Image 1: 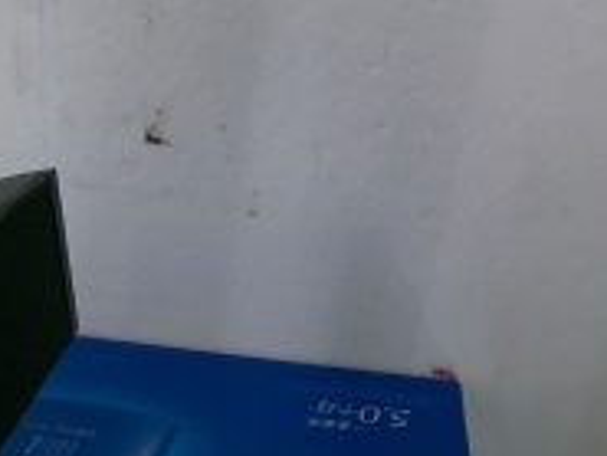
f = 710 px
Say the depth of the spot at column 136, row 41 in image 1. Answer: around 9.4 inches
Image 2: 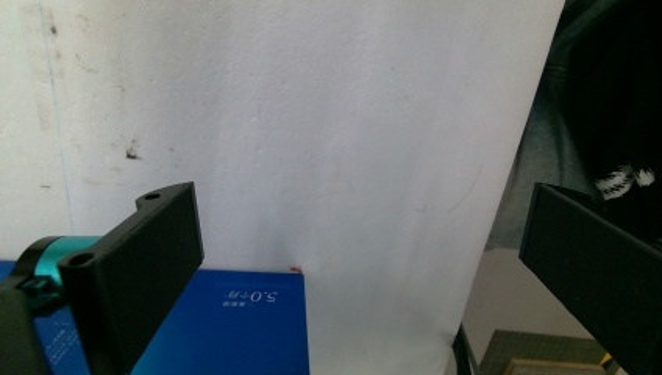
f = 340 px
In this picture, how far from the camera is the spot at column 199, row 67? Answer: around 7.8 inches
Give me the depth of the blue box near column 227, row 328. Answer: around 7.6 inches
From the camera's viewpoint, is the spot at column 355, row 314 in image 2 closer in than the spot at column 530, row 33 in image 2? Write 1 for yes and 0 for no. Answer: 0
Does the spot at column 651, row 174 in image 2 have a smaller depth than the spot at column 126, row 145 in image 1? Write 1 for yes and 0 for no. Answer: 0
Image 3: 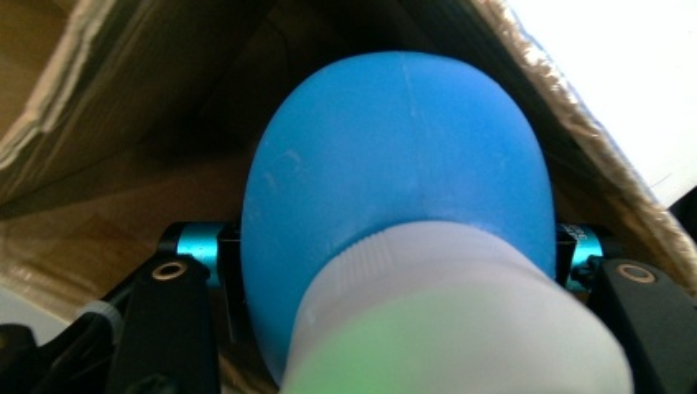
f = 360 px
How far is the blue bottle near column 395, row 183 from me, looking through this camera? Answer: around 2.9 inches
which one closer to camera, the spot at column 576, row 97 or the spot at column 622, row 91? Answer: the spot at column 576, row 97
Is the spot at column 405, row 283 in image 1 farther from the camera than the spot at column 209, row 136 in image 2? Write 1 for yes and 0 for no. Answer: 1
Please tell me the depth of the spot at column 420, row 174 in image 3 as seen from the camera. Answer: around 2.9 inches
